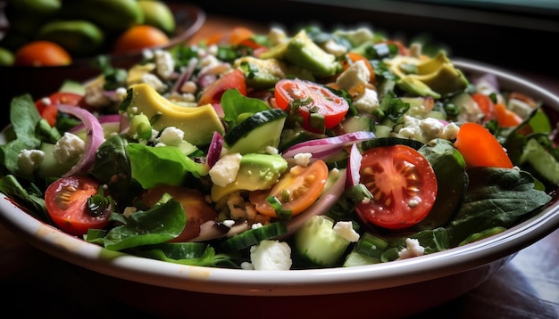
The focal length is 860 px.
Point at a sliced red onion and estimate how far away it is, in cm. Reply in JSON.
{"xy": [328, 144], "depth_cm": 36.8}
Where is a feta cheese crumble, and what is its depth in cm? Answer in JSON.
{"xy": [271, 256], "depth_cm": 33.0}
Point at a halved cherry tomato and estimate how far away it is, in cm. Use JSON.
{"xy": [396, 186], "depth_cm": 35.6}
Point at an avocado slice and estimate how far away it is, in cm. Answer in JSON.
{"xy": [173, 114], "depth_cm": 39.0}
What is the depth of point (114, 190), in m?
0.374
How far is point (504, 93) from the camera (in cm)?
48.8
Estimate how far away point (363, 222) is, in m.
0.353
